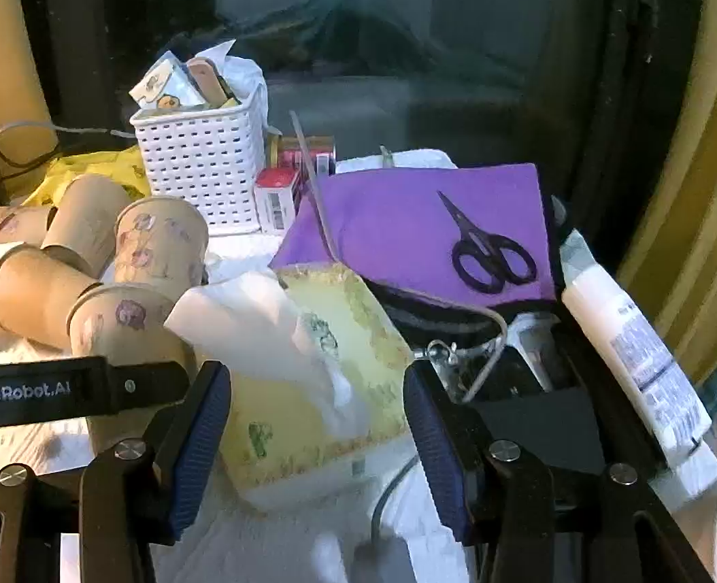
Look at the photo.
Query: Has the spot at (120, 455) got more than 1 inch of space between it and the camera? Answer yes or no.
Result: Yes
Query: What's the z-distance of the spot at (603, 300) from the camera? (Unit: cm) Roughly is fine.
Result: Around 20 centimetres
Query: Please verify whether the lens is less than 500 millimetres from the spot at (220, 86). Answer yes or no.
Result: Yes
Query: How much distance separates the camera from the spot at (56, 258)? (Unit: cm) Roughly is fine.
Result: Around 24 centimetres
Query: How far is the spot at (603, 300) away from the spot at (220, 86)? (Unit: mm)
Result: Around 314 millimetres
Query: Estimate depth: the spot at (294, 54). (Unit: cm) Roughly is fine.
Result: Around 49 centimetres
